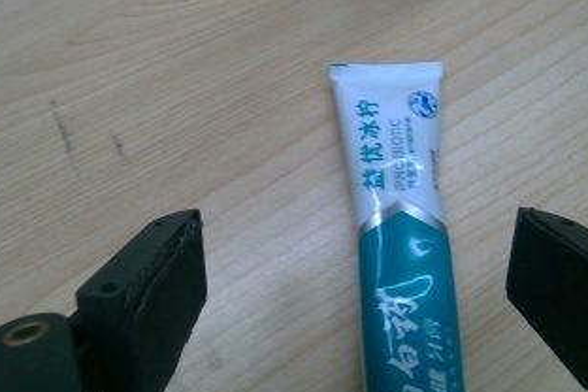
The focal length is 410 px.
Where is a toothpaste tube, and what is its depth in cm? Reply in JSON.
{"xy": [387, 93], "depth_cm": 16.1}
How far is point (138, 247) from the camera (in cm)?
7.8
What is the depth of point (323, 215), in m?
0.164
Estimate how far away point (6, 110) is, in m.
0.187
